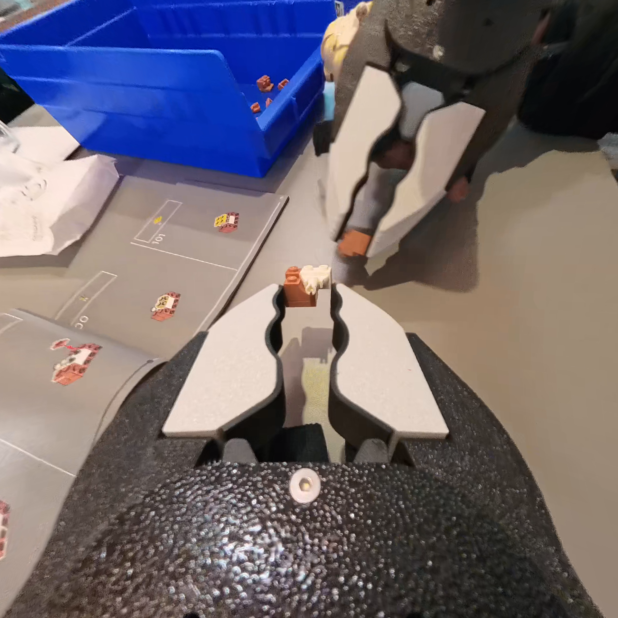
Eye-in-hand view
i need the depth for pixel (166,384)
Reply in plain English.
Looks like 2.9 inches.
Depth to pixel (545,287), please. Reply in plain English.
Maybe 7.0 inches.
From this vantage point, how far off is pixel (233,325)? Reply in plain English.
Roughly 3.8 inches from the viewpoint.
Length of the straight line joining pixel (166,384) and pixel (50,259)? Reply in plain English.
10.6 inches
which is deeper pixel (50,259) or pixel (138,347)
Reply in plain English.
That would be pixel (50,259).
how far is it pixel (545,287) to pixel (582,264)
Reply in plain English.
Roughly 1.4 inches in a straight line.
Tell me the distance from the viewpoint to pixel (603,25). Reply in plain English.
Looks like 7.3 inches.
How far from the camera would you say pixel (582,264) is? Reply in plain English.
About 7.2 inches.
